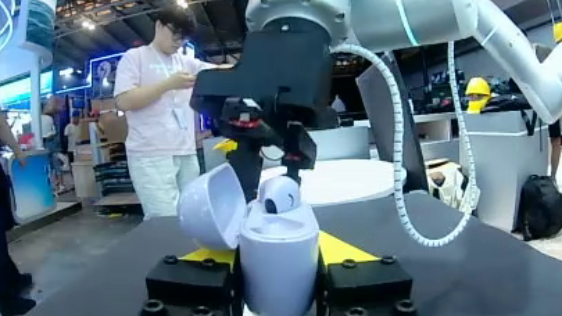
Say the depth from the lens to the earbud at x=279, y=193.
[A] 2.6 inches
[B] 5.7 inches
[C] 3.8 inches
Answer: [C] 3.8 inches
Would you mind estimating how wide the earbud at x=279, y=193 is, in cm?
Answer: 1.4 centimetres
